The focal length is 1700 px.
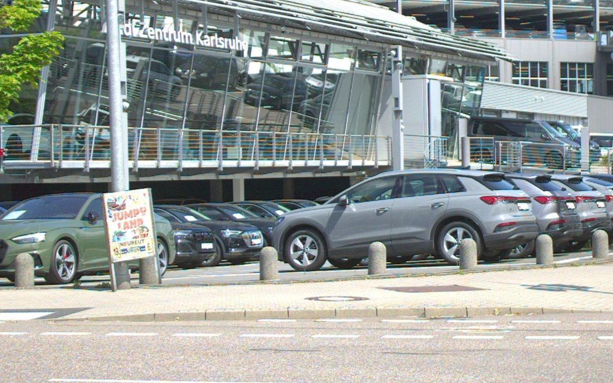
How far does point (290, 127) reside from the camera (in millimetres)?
53877

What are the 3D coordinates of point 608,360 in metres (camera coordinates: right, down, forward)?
(2.56, 1.42, 14.37)

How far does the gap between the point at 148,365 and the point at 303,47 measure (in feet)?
143

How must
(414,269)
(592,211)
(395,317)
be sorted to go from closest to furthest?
(395,317) < (414,269) < (592,211)

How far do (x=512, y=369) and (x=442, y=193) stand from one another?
1434cm

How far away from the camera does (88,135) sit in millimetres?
42992

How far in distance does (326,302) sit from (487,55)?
54024 millimetres

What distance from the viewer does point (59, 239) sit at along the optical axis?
24700 mm

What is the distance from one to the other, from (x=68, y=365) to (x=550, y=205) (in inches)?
655

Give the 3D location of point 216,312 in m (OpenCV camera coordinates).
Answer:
(-1.02, 1.36, 19.38)

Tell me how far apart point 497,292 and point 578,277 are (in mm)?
2523

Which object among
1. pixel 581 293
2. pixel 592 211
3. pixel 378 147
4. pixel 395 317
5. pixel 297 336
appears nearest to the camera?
pixel 297 336

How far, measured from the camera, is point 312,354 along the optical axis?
600 inches

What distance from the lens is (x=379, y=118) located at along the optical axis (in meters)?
65.2

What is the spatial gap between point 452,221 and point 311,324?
956 cm

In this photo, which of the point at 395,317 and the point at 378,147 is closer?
the point at 395,317

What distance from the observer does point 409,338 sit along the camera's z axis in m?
16.7

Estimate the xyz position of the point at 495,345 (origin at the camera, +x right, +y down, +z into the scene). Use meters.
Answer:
(1.77, 1.43, 15.89)

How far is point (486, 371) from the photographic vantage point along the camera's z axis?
13.7 metres

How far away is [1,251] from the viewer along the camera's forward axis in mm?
24630

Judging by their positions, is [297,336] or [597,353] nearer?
[597,353]

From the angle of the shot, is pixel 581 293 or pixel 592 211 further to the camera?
pixel 592 211

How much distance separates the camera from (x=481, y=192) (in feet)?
91.2
